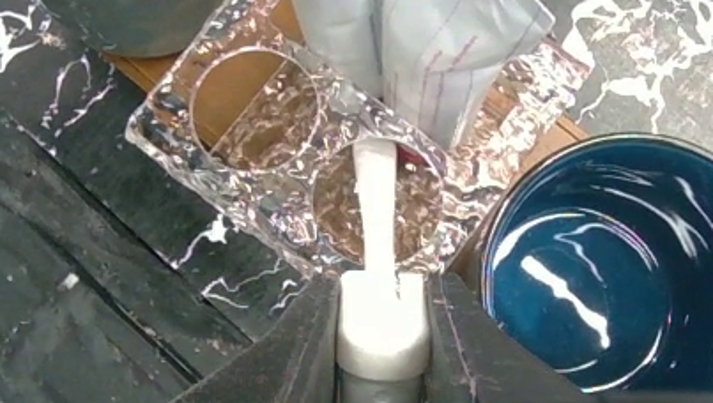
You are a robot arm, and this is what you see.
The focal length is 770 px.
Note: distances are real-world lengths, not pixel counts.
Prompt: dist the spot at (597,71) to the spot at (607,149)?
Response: I'd say 12.9 centimetres.

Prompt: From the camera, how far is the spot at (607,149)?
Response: 21.6 centimetres, roughly.

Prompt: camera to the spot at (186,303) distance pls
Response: 33.2 centimetres.

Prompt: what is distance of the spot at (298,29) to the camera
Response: 22.9 centimetres from the camera.

